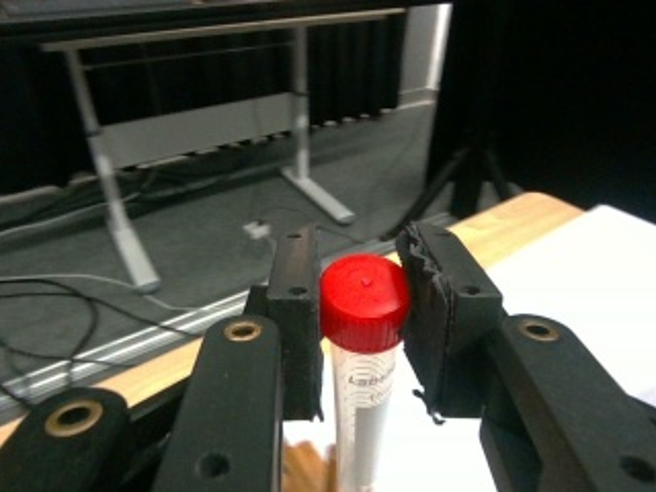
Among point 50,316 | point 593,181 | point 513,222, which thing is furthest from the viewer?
point 50,316

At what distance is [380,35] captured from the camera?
7.481ft

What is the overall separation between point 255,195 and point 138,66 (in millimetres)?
645

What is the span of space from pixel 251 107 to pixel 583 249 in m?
1.375

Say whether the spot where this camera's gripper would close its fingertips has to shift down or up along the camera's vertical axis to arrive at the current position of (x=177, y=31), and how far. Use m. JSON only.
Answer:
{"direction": "up", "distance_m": 0.525}

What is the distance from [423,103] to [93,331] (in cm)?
230.5

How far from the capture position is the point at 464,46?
1318 millimetres

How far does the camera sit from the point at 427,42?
2579 millimetres

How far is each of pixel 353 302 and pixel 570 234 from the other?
1.749ft

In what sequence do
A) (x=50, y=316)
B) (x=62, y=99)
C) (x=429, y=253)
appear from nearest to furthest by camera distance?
(x=429, y=253) → (x=50, y=316) → (x=62, y=99)

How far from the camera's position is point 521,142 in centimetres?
140.3

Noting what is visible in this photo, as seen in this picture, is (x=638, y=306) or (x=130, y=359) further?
(x=130, y=359)

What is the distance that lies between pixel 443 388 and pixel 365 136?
92.96 inches

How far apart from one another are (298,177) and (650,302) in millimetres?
1508

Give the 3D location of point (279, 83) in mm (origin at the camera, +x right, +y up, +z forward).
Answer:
(-218, 737, 2004)

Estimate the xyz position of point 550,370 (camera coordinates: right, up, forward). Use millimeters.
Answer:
(31, -17, 62)

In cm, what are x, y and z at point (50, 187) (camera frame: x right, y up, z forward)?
(-115.8, 24.3, 181.9)

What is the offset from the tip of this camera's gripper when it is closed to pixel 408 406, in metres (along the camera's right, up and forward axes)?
(0.053, -0.116, 0.226)

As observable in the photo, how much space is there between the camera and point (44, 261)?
1.471 meters

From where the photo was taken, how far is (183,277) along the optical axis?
1410mm

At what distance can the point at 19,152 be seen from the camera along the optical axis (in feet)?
5.572

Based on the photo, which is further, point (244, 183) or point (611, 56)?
point (244, 183)

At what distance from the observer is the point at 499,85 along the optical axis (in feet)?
4.625

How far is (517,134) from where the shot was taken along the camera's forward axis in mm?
1413

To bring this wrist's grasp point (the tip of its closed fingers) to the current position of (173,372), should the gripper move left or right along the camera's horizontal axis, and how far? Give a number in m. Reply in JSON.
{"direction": "left", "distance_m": 0.144}

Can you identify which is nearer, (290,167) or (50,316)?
(50,316)

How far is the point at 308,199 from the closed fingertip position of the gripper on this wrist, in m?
1.718
